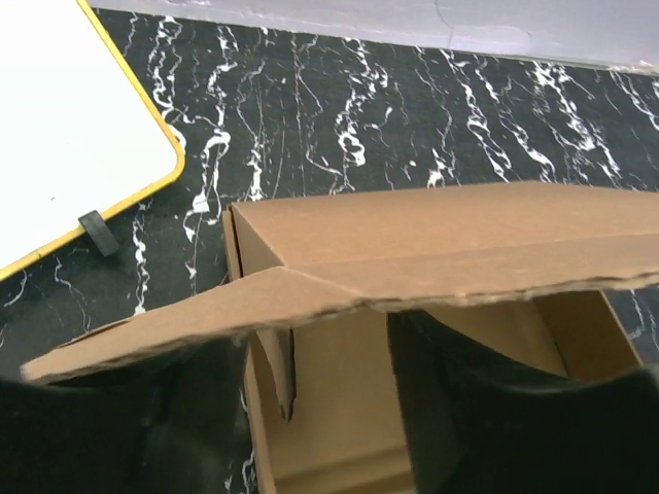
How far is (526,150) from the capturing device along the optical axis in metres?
0.450

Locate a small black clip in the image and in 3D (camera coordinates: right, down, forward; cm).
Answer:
(98, 232), at (-15.2, -1.2, 27.2)

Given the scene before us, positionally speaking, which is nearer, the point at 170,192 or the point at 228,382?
the point at 228,382

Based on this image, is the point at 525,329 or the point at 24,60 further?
the point at 525,329

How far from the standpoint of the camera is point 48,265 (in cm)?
28.8

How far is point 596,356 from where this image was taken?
0.300 metres

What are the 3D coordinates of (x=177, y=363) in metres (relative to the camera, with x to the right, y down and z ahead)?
(-0.029, 0.023, 0.080)

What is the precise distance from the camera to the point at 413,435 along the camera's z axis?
0.107 metres

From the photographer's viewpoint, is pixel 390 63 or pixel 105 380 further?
pixel 390 63

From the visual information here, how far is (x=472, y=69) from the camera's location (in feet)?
1.663

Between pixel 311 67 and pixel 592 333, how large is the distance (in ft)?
1.229

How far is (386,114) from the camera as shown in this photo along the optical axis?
17.13 inches

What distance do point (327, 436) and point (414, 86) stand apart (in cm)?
38.6

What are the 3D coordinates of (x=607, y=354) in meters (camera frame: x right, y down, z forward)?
(0.210, 0.077, 0.294)

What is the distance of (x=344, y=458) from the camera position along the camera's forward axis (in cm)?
26.4

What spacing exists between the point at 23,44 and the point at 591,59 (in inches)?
26.76

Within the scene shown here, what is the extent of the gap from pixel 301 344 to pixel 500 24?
1.655 ft

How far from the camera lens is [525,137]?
462 millimetres
